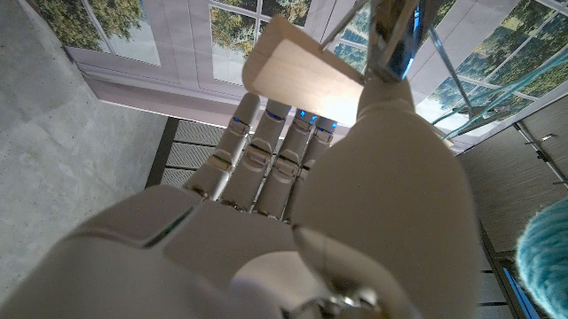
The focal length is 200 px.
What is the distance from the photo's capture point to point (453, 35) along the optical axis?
1.742ft

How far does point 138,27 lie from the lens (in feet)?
1.68

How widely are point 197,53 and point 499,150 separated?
2262 millimetres

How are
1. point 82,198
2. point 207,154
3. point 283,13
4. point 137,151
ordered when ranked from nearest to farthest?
point 283,13
point 82,198
point 137,151
point 207,154

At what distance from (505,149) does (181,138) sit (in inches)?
100.30

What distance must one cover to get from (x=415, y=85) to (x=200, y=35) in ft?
2.22

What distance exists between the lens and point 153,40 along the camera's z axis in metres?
0.54

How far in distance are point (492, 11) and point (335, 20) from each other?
38.6cm

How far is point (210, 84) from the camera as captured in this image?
650mm

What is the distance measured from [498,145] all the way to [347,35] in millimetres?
1931

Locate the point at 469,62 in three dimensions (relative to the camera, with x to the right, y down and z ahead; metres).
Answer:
(0.546, -0.290, 0.594)

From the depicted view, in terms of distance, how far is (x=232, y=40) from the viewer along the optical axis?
1.765 ft

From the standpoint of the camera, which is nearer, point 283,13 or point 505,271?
point 283,13

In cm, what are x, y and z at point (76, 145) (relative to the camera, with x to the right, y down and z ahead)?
(-76.6, -7.0, 71.7)

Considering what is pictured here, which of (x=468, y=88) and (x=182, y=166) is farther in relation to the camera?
(x=182, y=166)

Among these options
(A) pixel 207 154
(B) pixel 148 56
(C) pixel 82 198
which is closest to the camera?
(B) pixel 148 56

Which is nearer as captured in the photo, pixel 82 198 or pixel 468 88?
pixel 468 88

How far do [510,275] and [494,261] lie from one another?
9.8 cm

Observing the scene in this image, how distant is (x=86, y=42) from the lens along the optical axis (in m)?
0.54

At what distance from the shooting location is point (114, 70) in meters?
0.61

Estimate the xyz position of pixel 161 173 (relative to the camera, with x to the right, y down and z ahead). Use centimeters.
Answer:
(-85.2, 4.1, 132.9)

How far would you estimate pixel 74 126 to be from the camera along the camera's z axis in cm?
69.9

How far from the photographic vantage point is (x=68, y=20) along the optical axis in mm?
497
